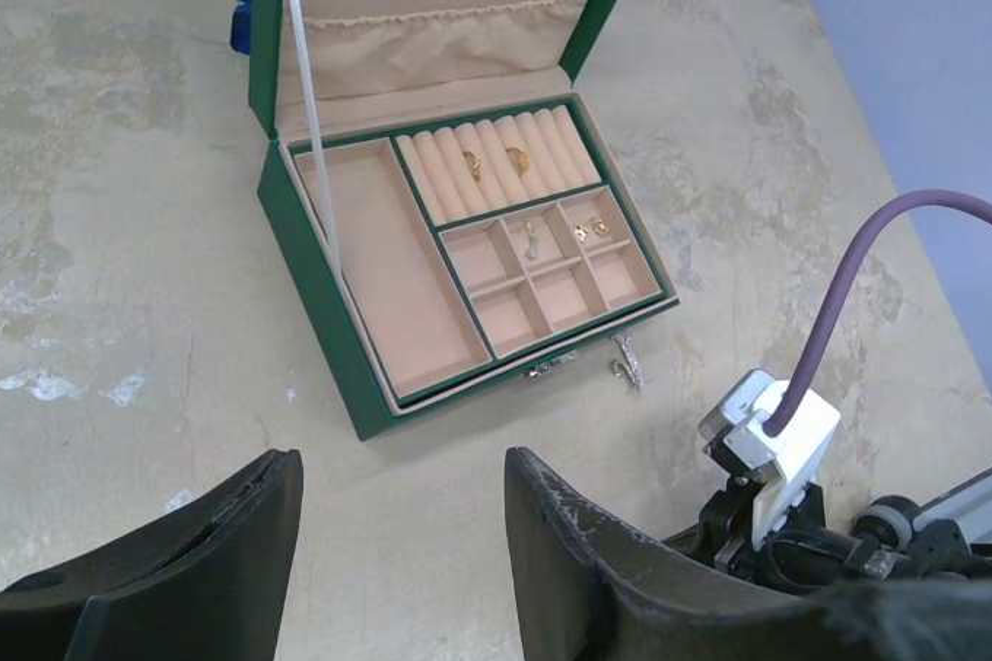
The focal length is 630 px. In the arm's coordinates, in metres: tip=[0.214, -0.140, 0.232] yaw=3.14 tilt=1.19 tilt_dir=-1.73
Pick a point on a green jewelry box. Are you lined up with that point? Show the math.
Green jewelry box: at (490, 251)
Where the gripper would land, going straight down: (272, 523)
Error right in the image ~ 0.117 m
Error up in the image ~ 0.166 m
Image right, in the arm's axes = (cos(yaw), sin(yaw)) = (cos(3.14), sin(3.14)) = (-1.000, 0.002)
Image up, in the arm's axes = (-sin(yaw), cos(yaw)) = (-0.002, -1.000)
Move = error right * image right + error up * image up = 0.117 * (-1.000, 0.002) + 0.166 * (-0.002, -1.000) = (-0.117, -0.166) m
Target = tip + move = (0.214, -0.140) + (-0.117, -0.166) = (0.097, -0.306) m
Length of the move = sqrt((-0.117)**2 + (-0.166)**2) = 0.203 m
Lined up (within 0.02 m)? 0.203 >= 0.02, so no
